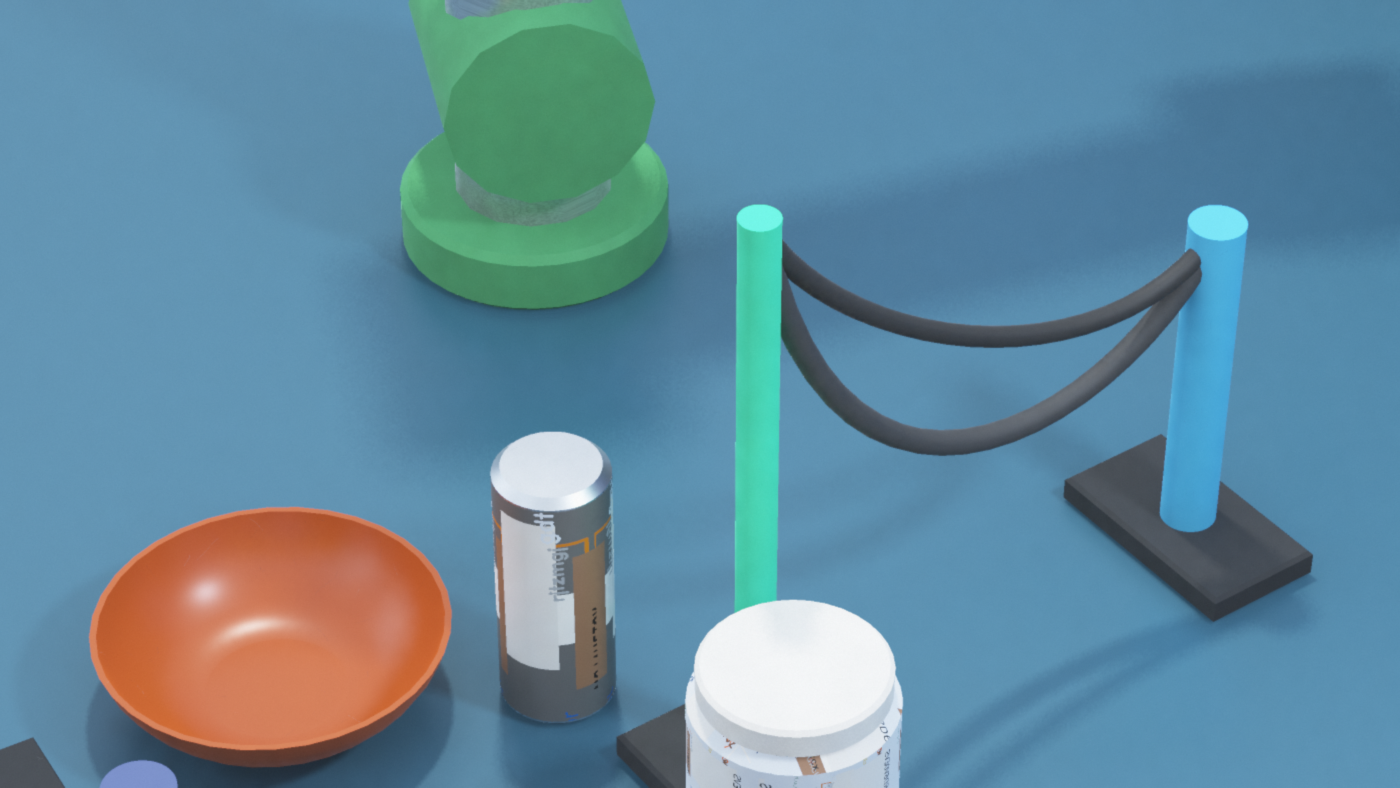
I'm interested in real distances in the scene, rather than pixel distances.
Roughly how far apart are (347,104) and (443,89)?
22.6cm

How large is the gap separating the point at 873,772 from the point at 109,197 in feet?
2.210

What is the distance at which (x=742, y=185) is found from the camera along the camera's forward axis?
206.3 centimetres

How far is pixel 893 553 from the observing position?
1.829 meters

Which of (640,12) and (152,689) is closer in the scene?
(152,689)

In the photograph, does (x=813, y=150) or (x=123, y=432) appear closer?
(x=123, y=432)

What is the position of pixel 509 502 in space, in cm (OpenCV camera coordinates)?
(-8.2, 4.7, 165.9)

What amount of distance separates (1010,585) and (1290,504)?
15.1 cm

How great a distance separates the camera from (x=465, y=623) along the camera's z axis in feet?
5.874

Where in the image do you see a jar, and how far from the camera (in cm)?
(793, 702), 155.5 cm

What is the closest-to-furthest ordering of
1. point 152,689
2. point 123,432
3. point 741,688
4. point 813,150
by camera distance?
1. point 741,688
2. point 152,689
3. point 123,432
4. point 813,150

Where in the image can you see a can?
[554,576]

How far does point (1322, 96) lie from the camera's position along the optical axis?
2128mm

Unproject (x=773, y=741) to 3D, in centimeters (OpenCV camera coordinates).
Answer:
(3.0, 14.0, 154.5)

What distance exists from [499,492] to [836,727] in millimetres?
206

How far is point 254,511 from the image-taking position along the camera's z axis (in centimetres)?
178.7

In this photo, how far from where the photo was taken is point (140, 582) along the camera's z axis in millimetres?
1762

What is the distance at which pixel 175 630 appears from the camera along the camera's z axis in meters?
1.768

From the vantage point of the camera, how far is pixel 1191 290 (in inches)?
67.95
